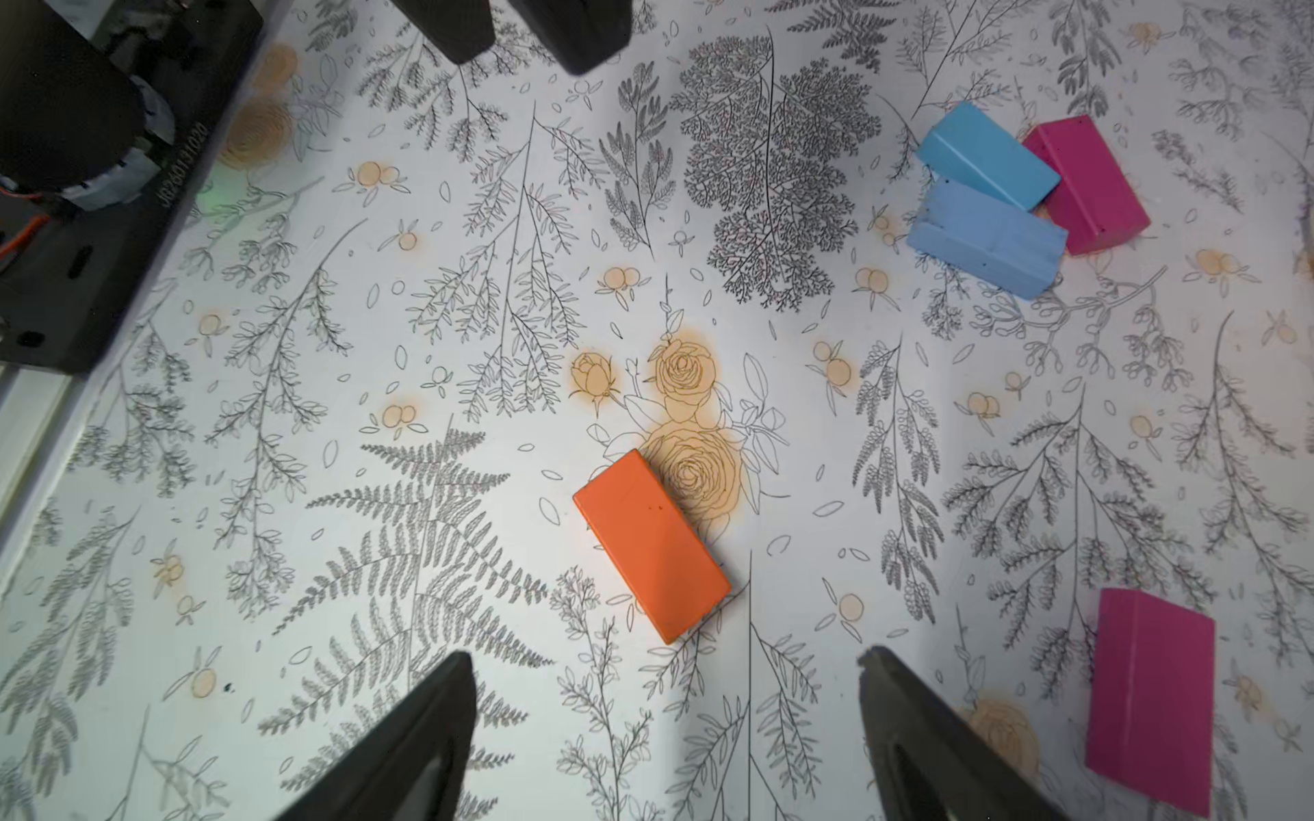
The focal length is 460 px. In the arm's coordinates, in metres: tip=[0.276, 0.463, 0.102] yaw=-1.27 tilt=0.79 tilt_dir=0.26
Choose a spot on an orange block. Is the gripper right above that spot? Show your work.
Orange block: pixel (677, 583)
Spot straight below the gripper: (658, 639)
Error right in the image ≈ 0.006 m
Error up in the image ≈ 0.017 m
Image right, in the arm's axes = (cos(yaw), sin(yaw)) = (cos(-1.27), sin(-1.27)) = (0.296, -0.955)
Image up, in the arm's axes = (-sin(yaw), cos(yaw)) = (0.955, 0.296)
Move = error right × image right + error up × image up = 0.006 × (0.296, -0.955) + 0.017 × (0.955, 0.296) = (0.018, -0.001) m
New position = tip + move = (0.276, 0.463) + (0.018, -0.001) = (0.294, 0.462) m
Distance to move = √(0.018² + (-0.001)²) = 0.018 m
Lined up (within 0.02 m)? 0.018 < 0.02, so yes
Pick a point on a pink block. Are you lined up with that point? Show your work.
Pink block: pixel (1092, 203)
Spot straight below the gripper: (658, 639)
Error right in the image ≈ 0.195 m
Error up in the image ≈ 0.171 m
Image right, in the arm's axes = (cos(yaw), sin(yaw)) = (cos(-1.27), sin(-1.27)) = (0.296, -0.955)
Image up, in the arm's axes = (-sin(yaw), cos(yaw)) = (0.955, 0.296)
Move = error right × image right + error up × image up = 0.195 × (0.296, -0.955) + 0.171 × (0.955, 0.296) = (0.221, -0.136) m
New position = tip + move = (0.276, 0.463) + (0.221, -0.136) = (0.497, 0.327) m
Distance to move = √(0.221² + (-0.136)²) = 0.259 m
Lined up (within 0.02 m)? 0.259 ≥ 0.02, so no
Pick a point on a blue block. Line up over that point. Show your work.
Blue block: pixel (969, 149)
Spot straight below the gripper: (658, 639)
Error right in the image ≈ 0.146 m
Error up in the image ≈ 0.202 m
Image right, in the arm's axes = (cos(yaw), sin(yaw)) = (cos(-1.27), sin(-1.27)) = (0.296, -0.955)
Image up, in the arm's axes = (-sin(yaw), cos(yaw)) = (0.955, 0.296)
Move = error right × image right + error up × image up = 0.146 × (0.296, -0.955) + 0.202 × (0.955, 0.296) = (0.236, -0.080) m
New position = tip + move = (0.276, 0.463) + (0.236, -0.080) = (0.512, 0.383) m
Distance to move = √(0.236² + (-0.080)²) = 0.249 m
Already lined up (within 0.02 m)? 0.249 ≥ 0.02, so no
